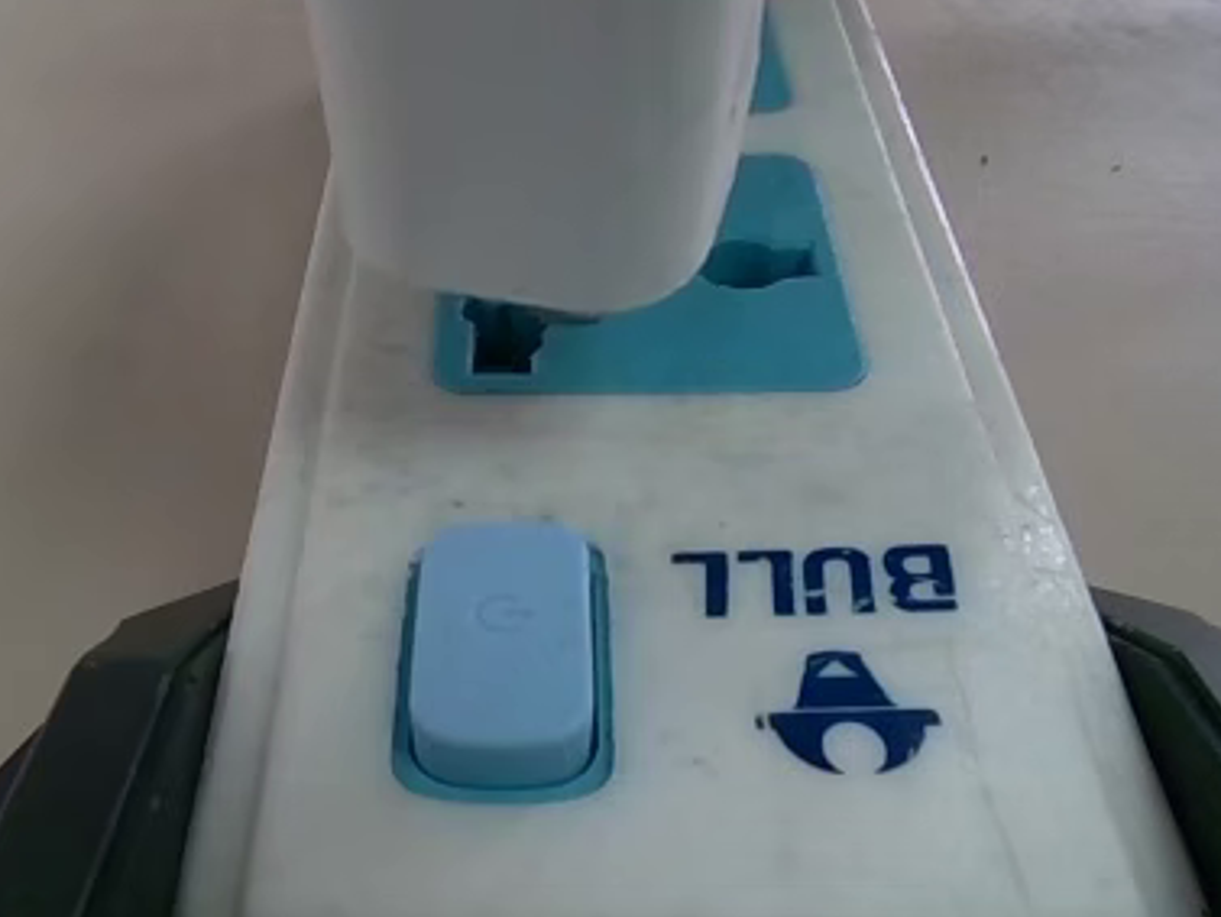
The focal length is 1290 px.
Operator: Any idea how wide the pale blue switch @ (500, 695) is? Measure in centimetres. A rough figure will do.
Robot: 1 cm.
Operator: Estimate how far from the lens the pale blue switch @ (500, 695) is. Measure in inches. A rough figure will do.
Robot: 3 in.
